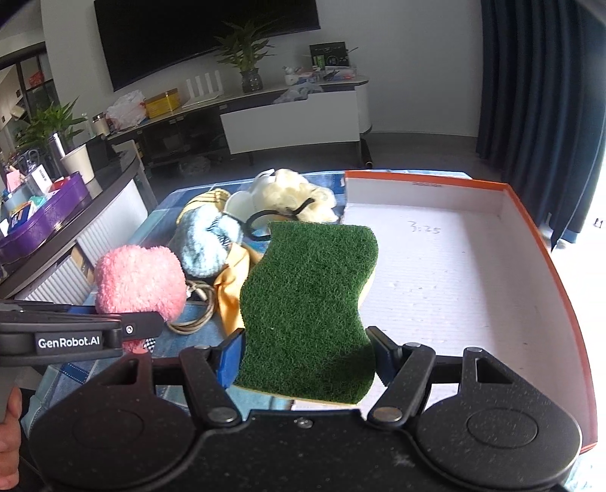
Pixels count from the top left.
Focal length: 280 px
### Estimate how far from the lens the point at [335, 150] is.
1513 mm

### Length of the straight line joining the point at [350, 253] and the point at [499, 261]?
230 mm

### Identify whichever of the point at [121, 298] and the point at [383, 254] lies farther from the camera.
The point at [383, 254]

### Of the point at [328, 397] and the point at [350, 253], which one is farther from the camera?
The point at [350, 253]

### Find the real distance, not the image one, between the point at [121, 298] and the point at [310, 134].
1156 mm

### From the viewpoint of this shot, is the point at [310, 134] under 900 mm away? (yes/no)
No

### What depth does the camera see the point at [499, 261] at?
261 mm

